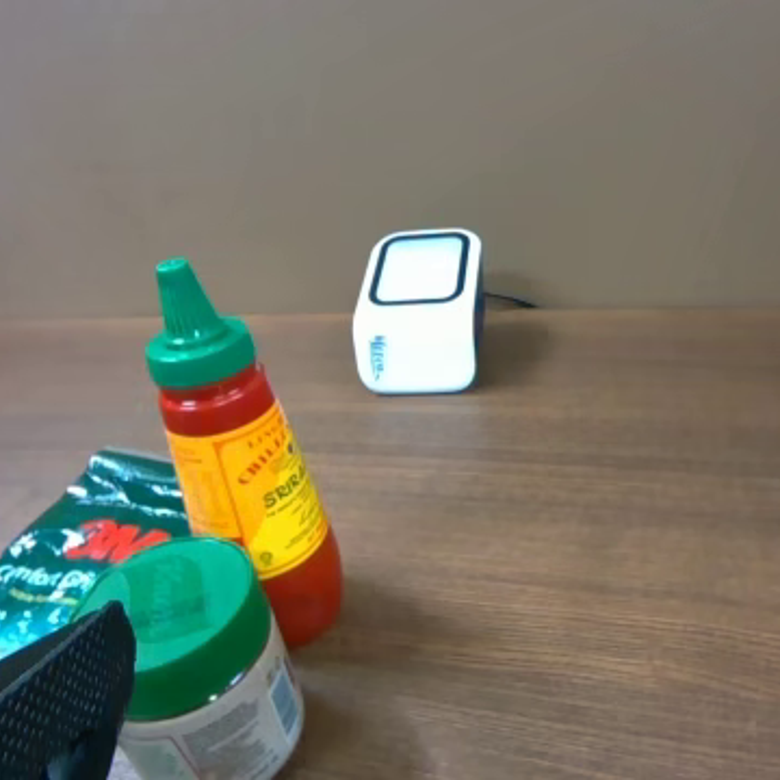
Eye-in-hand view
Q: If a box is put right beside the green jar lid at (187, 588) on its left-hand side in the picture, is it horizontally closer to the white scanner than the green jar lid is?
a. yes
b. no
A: b
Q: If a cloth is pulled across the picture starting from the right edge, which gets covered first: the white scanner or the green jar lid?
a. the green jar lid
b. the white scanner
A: b
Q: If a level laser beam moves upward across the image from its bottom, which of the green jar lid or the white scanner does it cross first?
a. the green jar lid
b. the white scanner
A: a
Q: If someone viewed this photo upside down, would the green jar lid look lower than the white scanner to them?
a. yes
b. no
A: b
